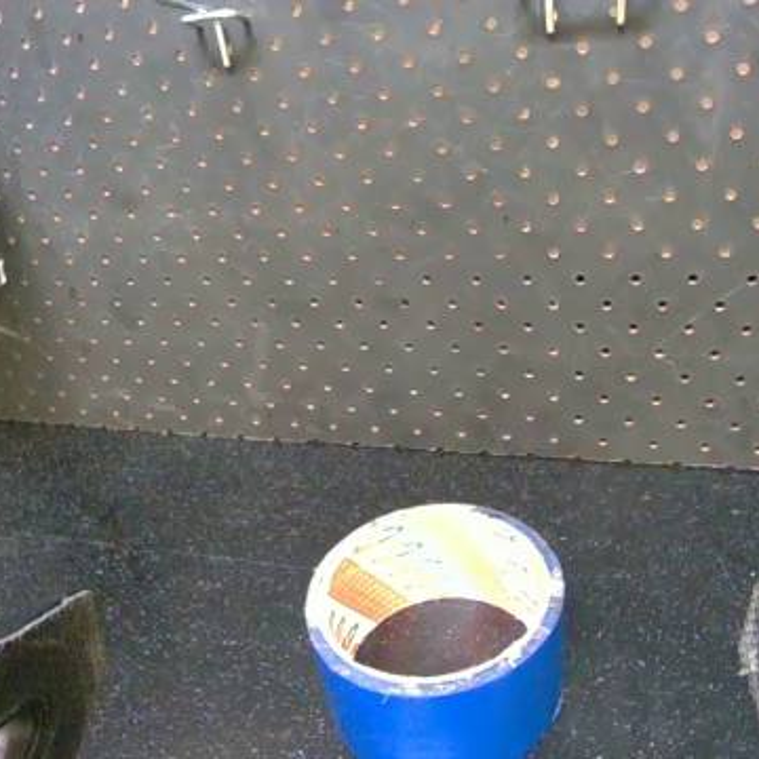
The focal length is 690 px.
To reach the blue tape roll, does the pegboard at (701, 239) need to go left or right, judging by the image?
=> Left.
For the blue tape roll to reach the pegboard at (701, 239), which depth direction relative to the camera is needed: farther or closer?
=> Farther.
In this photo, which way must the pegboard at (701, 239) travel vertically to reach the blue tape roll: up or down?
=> Down.
